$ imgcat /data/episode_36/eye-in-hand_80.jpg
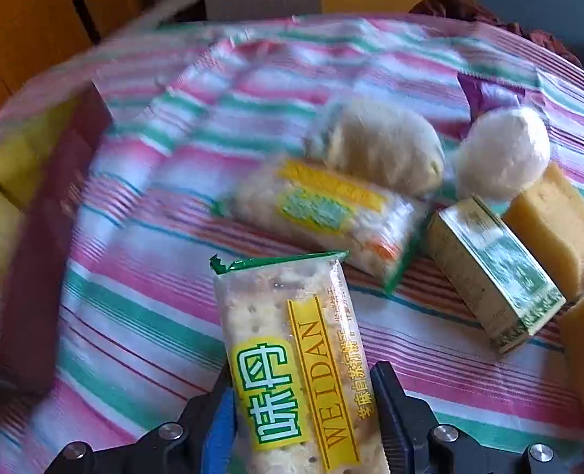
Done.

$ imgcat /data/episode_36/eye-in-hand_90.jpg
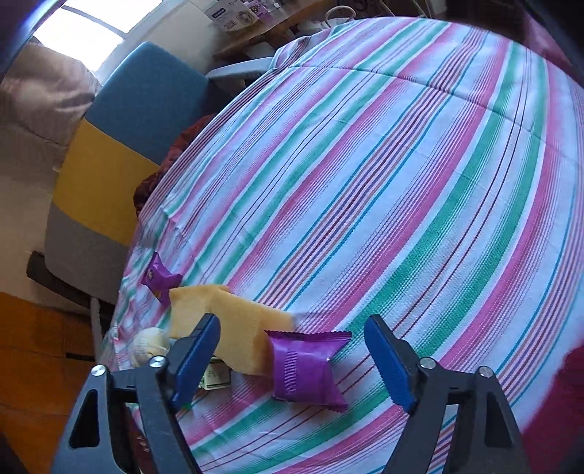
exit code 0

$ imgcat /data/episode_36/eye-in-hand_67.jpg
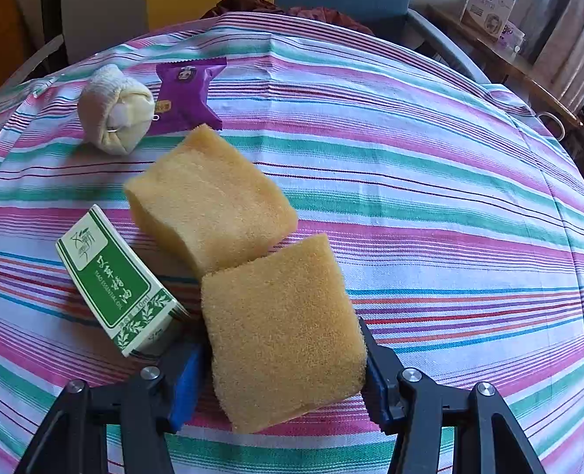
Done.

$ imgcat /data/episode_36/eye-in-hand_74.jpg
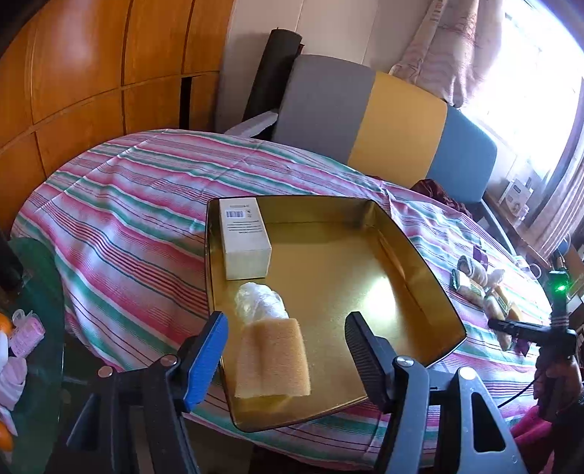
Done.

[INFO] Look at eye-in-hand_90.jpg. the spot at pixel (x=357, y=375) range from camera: 5.2 inches.
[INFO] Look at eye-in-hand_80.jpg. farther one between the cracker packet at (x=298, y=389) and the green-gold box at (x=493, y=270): The green-gold box.
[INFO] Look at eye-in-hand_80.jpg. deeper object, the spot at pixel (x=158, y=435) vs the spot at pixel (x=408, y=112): The spot at pixel (x=408, y=112).
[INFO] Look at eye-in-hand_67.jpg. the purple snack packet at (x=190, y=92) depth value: 6.1 inches.
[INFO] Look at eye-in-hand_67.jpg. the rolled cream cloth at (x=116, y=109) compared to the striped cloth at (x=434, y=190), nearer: The rolled cream cloth.
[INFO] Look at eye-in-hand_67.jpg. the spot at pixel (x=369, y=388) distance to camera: 3.1 inches.
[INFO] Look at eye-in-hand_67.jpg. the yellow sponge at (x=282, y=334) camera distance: 3.4 inches.
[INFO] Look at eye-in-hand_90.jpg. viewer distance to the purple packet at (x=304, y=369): 4.7 inches.
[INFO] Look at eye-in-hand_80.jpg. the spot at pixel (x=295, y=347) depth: 4.0 inches.
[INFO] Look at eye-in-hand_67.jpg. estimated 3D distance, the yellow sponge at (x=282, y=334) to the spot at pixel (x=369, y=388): 1.4 inches.
